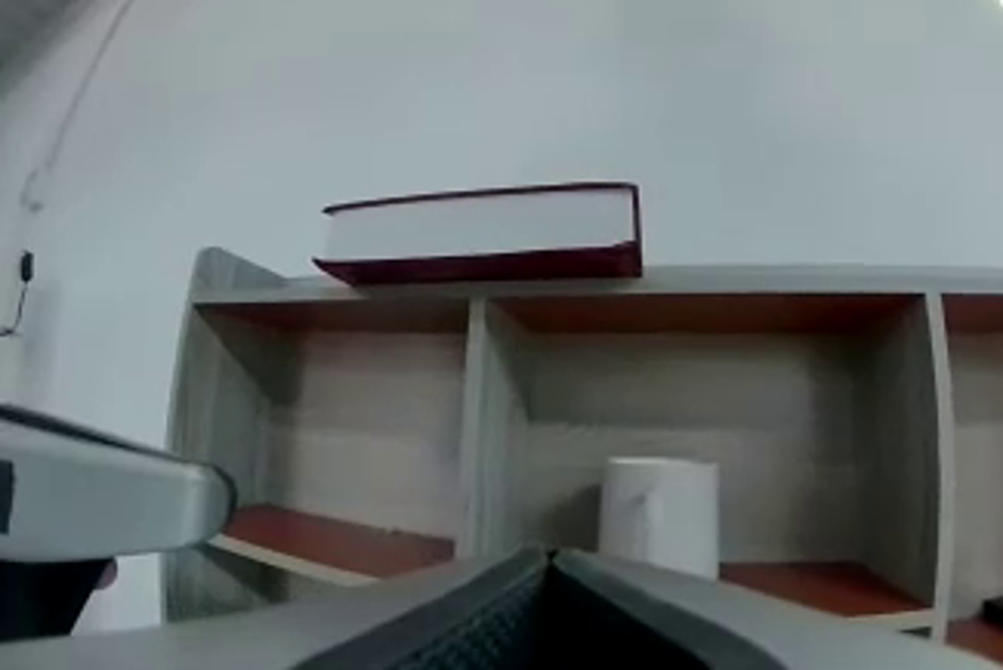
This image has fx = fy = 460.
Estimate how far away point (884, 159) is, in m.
0.41
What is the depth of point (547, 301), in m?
0.32
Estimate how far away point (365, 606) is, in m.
0.07
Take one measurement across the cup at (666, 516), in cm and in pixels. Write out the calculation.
True size ≈ 7.9 cm
Opposite edges: (599, 511), (716, 520)
Size in the image = √((716 - 599)² + (520 - 511)²) = 117 px
